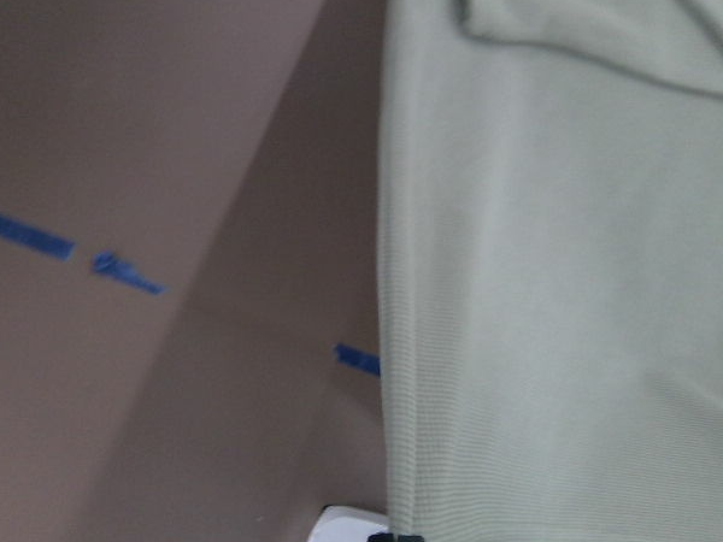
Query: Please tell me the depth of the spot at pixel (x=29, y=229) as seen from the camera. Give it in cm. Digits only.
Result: 26.6
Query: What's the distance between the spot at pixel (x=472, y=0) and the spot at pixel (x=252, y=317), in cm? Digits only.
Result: 21.6
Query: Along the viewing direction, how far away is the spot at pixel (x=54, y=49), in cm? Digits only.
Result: 26.3
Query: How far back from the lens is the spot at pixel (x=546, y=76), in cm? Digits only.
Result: 33.5
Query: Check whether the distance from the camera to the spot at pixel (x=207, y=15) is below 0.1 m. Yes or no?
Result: no
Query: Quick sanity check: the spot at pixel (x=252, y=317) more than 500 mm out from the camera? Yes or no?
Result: no
